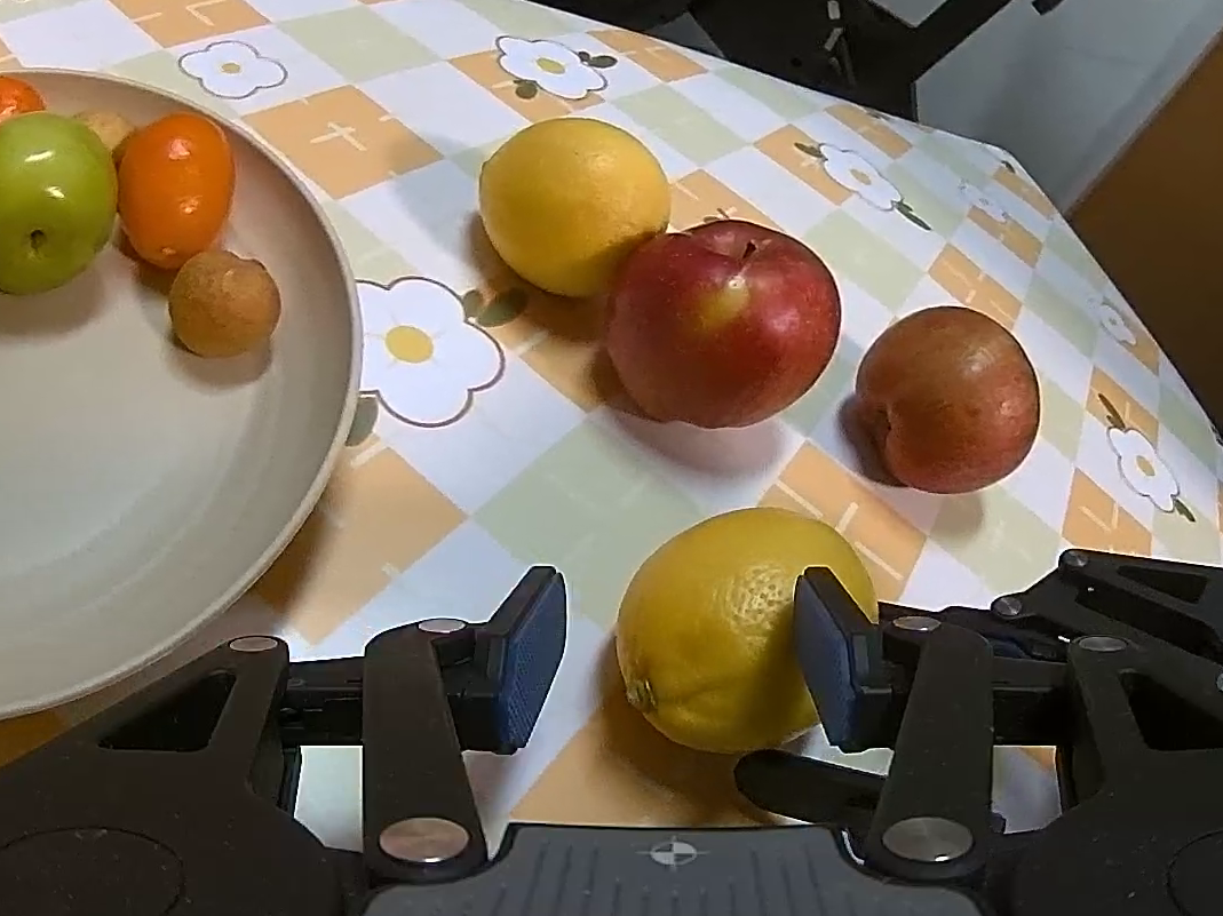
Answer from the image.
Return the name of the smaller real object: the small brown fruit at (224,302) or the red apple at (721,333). The small brown fruit
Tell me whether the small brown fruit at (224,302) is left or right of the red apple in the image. Left
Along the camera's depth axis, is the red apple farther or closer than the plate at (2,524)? Farther
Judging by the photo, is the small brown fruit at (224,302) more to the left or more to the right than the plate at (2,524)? Right
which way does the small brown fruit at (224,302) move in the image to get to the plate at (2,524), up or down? Down
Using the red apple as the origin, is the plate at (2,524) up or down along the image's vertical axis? Down
